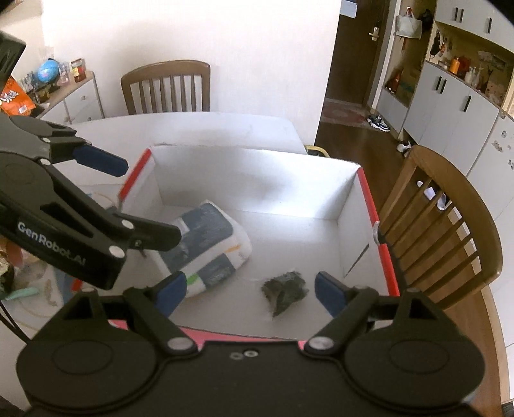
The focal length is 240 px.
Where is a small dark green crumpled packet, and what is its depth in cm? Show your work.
Pixel: (286, 289)
Edge pixels: (267, 300), (306, 284)
Size in pixels = sqrt((306 - 267)**2 + (300 - 284)**2) = 42 px
Actual size ~ 4.6 cm
Depth = focal length * actual size / size in pixels = 240 * 4.6 / 42 = 26.3 cm
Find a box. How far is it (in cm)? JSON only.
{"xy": [289, 240], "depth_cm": 31.6}
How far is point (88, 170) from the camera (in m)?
0.395
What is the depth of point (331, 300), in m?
0.103
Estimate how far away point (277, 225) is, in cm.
33.0
